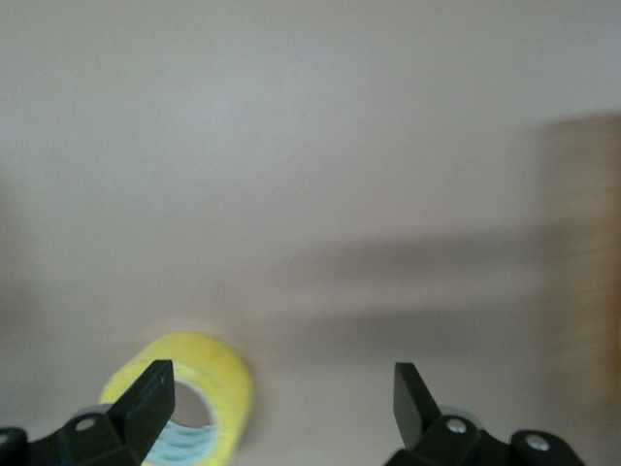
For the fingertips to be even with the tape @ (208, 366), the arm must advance 0.11 m.
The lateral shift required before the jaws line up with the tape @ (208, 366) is 0.07 m to the left.
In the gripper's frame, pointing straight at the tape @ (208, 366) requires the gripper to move down.
